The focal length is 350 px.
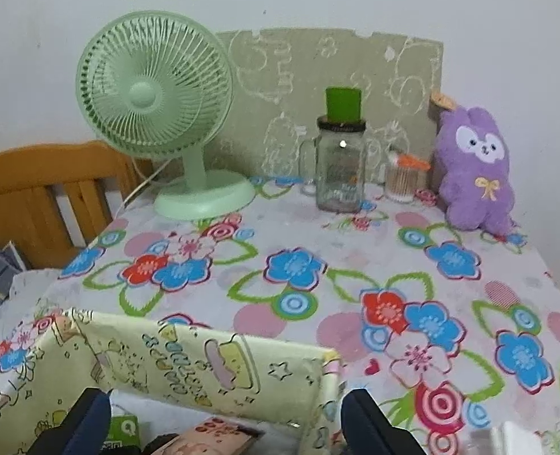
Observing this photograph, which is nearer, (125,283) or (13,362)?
(13,362)

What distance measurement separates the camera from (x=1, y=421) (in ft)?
0.458

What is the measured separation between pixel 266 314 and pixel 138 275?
0.593 feet

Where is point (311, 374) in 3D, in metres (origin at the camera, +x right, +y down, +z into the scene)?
(0.020, 0.085, 0.193)

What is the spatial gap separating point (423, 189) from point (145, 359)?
0.580m

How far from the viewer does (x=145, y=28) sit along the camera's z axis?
0.365 m

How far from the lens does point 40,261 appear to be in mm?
848

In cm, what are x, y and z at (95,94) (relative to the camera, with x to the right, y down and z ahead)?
(-23.6, -19.3, 40.7)

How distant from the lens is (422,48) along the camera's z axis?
52.2cm

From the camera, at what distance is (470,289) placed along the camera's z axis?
1.253ft

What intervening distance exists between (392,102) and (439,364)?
1.499 feet

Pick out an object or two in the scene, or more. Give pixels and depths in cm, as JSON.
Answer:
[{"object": "yellow cartoon-print fabric box", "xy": [204, 360], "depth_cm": 20.5}, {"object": "purple plush rabbit", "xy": [475, 170], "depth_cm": 48.9}, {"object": "pink wipes pack", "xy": [202, 451], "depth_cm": 17.5}, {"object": "green tissue pack", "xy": [122, 434], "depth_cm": 18.7}]

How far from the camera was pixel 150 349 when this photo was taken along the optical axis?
0.688 ft

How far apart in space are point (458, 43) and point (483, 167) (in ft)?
0.754

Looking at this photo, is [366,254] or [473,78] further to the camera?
[473,78]

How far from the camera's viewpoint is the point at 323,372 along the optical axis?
0.589 ft

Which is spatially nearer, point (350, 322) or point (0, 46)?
point (350, 322)

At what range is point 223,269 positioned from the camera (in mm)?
424
